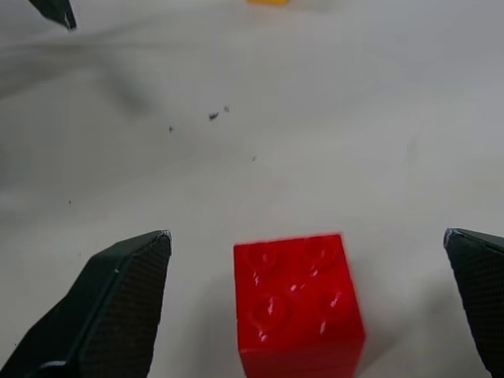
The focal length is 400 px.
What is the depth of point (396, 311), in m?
0.116
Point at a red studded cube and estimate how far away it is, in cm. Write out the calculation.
Pixel: (301, 331)
Endpoints: (237, 320), (359, 307)
Apparent size = √((359 - 237)² + (320 - 307)²) = 123 px
Actual size ≈ 2.8 cm
Distance from the camera = focal length · actual size / apparent size = 400 · 2.8 / 123 = 9.1 cm
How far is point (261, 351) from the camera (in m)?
0.087
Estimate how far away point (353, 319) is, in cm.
9.0
